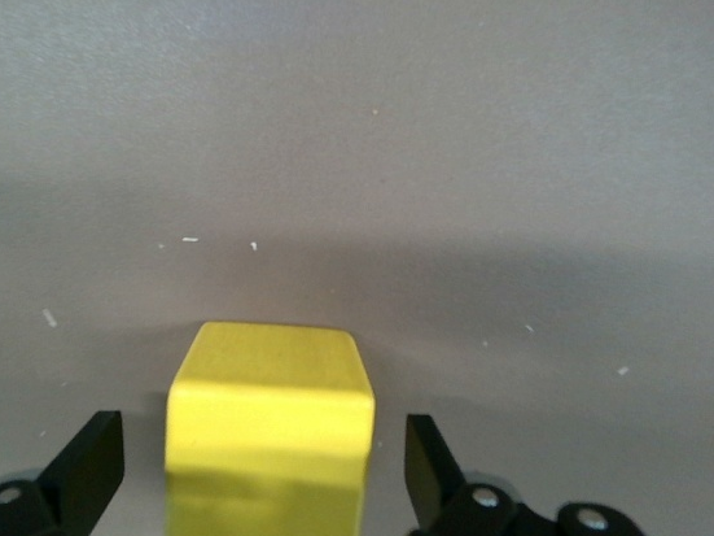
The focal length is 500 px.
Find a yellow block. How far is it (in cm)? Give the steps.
Position in the image: (271, 402)
Edges: (166, 438), (371, 438)
Size in pixels = 371 - 166 = 205 px
Actual size ≈ 5.0 cm
Depth = focal length × actual size / size in pixels = 500 × 5.0 / 205 = 12.2 cm
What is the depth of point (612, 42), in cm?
15.4
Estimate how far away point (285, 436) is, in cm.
12.1
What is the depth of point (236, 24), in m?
0.151
